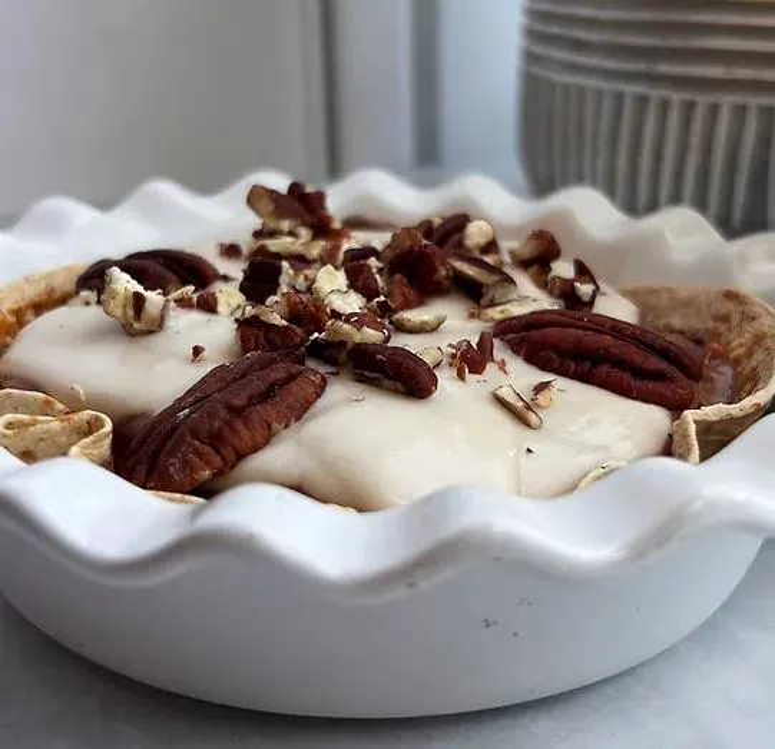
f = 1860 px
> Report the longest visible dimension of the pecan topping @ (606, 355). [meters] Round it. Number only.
0.03
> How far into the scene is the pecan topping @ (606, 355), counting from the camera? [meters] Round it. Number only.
0.29
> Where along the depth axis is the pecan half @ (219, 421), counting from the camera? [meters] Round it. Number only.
0.26
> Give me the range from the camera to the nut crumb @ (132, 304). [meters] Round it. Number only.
0.30
